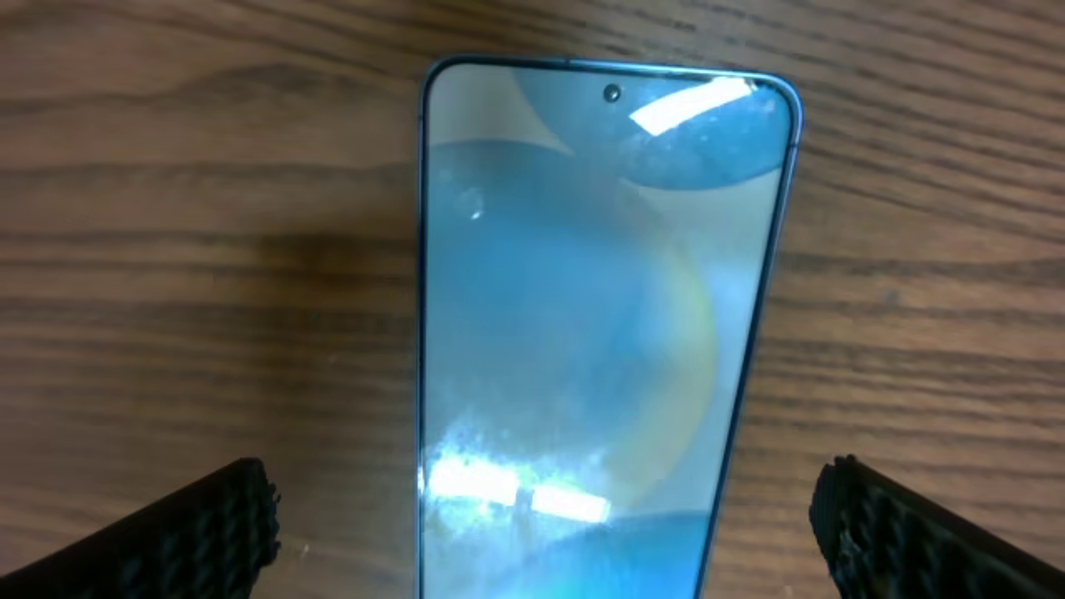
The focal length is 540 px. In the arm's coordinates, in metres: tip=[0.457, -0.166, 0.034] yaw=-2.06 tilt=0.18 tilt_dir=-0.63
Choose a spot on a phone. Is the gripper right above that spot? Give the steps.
Phone: at (608, 167)
Spot straight below the gripper: (526, 411)
Offset right in the picture ~ 0.015 m
Offset up in the picture ~ 0.055 m
Picture right, in the arm's axes = (cos(yaw), sin(yaw)) = (cos(-2.06), sin(-2.06)) = (-0.470, -0.883)
Picture up, in the arm's axes = (-sin(yaw), cos(yaw)) = (0.883, -0.470)
Move = offset right * picture right + offset up * picture up = 0.015 * (-0.470, -0.883) + 0.055 * (0.883, -0.470) = (0.042, -0.039) m
Target = tip + move = (0.457, -0.166) + (0.042, -0.039) = (0.499, -0.205) m
Distance to move = sqrt(0.042**2 + (-0.039)**2) = 0.057 m
Lined up (within 0.02 m)? 0.057 >= 0.02, so no
